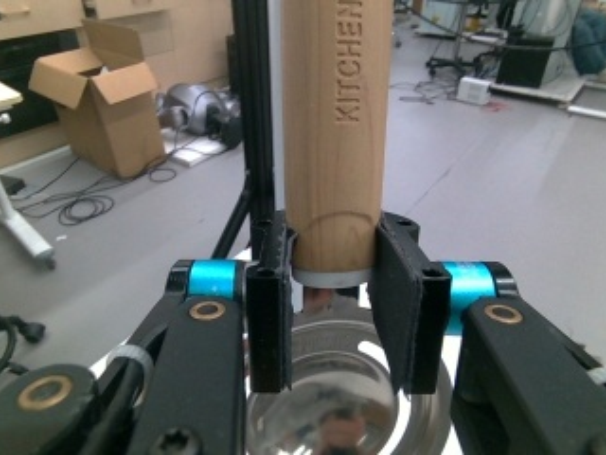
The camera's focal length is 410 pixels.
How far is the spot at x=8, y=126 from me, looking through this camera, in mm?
2078 millimetres
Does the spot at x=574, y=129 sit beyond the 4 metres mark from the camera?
no
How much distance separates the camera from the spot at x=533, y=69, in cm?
299.0 centimetres
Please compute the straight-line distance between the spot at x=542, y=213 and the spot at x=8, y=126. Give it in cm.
262.2 centimetres
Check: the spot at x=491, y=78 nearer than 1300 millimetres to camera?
no
